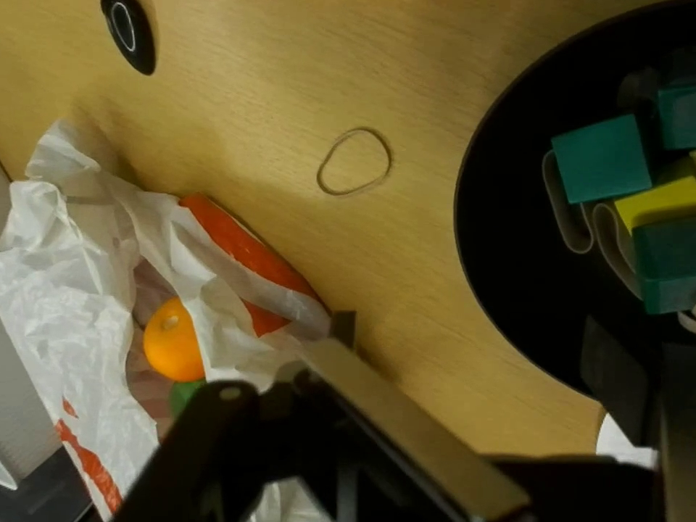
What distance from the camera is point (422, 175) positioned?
1.029 feet

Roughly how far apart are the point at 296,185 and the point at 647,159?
0.743 ft

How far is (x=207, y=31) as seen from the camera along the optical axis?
34.7 centimetres

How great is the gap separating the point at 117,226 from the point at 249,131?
0.139 m

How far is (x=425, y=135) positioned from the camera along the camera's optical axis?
0.300m

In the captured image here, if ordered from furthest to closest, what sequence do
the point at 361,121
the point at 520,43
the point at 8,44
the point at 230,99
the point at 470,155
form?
the point at 8,44
the point at 230,99
the point at 361,121
the point at 520,43
the point at 470,155

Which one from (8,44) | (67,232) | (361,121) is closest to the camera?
(361,121)

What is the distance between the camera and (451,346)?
0.371m

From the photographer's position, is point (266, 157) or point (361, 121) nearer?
point (361, 121)

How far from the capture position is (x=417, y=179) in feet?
1.041

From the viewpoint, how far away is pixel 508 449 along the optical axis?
15.43 inches

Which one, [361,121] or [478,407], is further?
[478,407]

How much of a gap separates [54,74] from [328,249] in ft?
0.927

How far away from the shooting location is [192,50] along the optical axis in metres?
0.362

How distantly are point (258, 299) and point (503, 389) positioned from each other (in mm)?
189

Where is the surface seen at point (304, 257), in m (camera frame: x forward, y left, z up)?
(0.404, 0.032, 0.003)

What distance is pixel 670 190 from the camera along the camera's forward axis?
0.217 metres

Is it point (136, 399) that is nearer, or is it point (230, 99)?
point (230, 99)

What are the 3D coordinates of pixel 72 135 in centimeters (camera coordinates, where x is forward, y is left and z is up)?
(43.6, 21.9, 10.0)

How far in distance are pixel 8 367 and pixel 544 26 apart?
58.9cm

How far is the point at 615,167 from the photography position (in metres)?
0.216

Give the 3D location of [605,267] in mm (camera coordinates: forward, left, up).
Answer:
(269, -133, -4)

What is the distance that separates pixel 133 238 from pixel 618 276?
1.153ft
